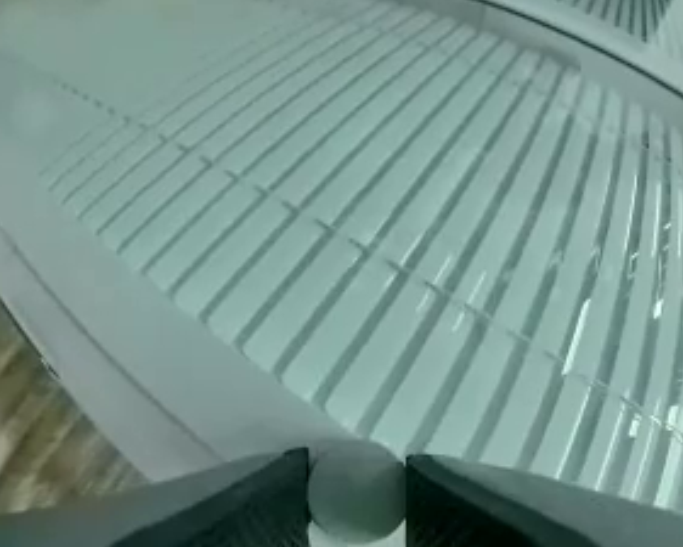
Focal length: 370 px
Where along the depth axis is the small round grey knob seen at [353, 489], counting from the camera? 10.3 cm
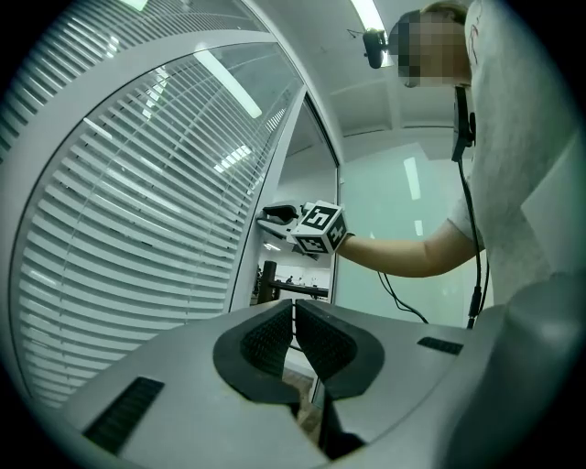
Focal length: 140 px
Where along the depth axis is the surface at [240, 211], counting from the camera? 32.2 cm
